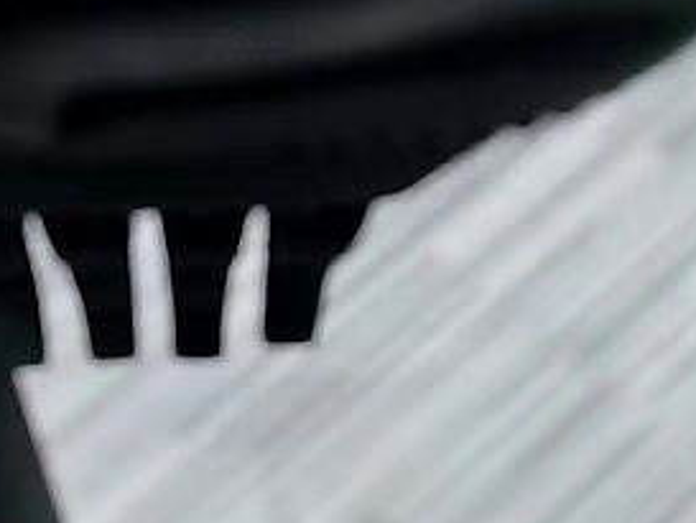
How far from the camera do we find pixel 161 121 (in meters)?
0.063

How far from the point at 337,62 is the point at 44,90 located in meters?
0.023

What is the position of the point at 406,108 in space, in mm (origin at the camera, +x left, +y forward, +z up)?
(-4, 68, 12)

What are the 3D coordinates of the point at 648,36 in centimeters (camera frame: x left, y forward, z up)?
(-2.3, 7.1, 1.7)

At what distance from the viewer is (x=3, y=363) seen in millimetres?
74

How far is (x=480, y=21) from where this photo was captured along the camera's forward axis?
6.5 centimetres

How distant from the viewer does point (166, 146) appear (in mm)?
66

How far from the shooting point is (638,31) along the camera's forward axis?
70 millimetres

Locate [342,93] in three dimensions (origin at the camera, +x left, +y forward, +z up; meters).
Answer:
(0.001, 0.066, 0.013)

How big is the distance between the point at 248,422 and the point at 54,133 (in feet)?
2.311

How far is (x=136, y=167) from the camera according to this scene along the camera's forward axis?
0.223 feet

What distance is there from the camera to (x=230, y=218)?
106 mm

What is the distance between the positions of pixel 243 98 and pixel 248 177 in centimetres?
1.1

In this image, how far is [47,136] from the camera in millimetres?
61

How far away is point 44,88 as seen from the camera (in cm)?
5.8
